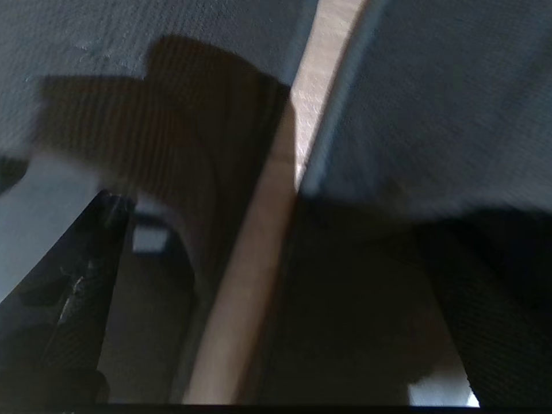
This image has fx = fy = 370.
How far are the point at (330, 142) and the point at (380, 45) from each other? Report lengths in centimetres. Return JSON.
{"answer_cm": 3}

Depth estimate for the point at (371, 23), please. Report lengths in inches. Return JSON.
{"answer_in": 5}

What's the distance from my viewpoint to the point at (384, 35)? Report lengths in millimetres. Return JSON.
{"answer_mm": 121}

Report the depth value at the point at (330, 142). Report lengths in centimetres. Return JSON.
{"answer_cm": 12}

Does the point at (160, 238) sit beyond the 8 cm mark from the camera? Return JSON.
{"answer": true}

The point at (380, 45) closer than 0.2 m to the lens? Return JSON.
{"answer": true}

